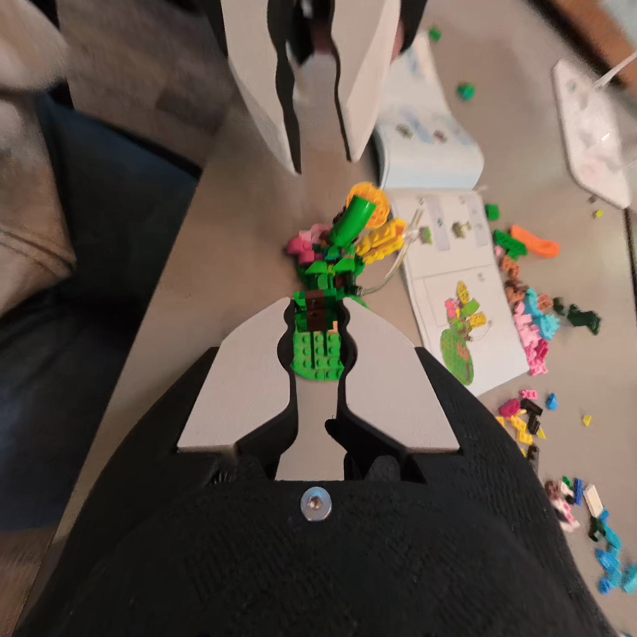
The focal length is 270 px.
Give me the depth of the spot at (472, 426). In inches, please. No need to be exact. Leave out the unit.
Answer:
3
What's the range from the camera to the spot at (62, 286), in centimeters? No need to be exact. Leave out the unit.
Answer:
27
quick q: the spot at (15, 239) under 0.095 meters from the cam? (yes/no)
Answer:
no
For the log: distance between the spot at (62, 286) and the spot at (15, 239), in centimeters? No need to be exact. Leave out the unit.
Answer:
11
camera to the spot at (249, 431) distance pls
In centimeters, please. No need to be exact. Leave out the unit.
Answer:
7
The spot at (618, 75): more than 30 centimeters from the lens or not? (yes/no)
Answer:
yes
